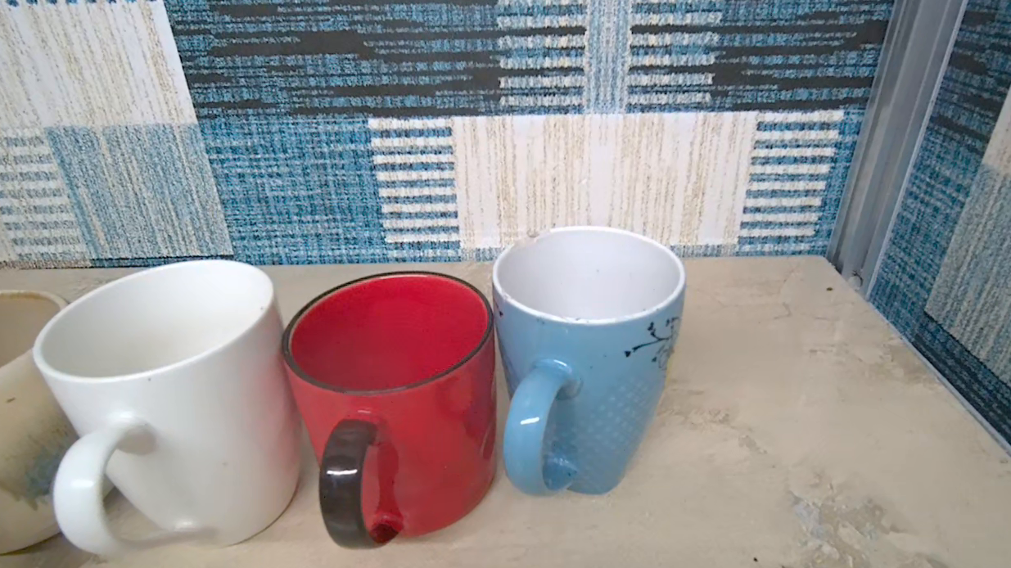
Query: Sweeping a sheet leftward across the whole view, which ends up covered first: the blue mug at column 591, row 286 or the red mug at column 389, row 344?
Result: the blue mug
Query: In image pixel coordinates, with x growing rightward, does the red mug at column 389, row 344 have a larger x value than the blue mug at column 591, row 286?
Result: no
